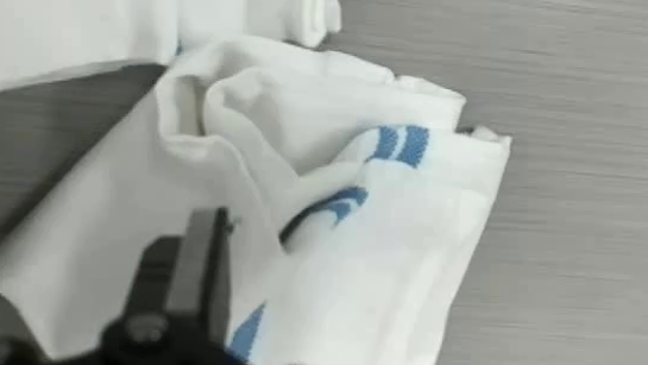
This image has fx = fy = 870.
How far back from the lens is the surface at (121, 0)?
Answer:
approx. 30.3 centimeters
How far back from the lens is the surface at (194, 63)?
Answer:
approx. 31.5 centimeters
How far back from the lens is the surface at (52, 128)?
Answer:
approx. 33.7 centimeters
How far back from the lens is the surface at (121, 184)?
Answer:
approx. 34.3 centimeters
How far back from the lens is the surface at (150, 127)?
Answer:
approx. 33.7 centimeters
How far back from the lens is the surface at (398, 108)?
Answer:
approx. 33.6 centimeters
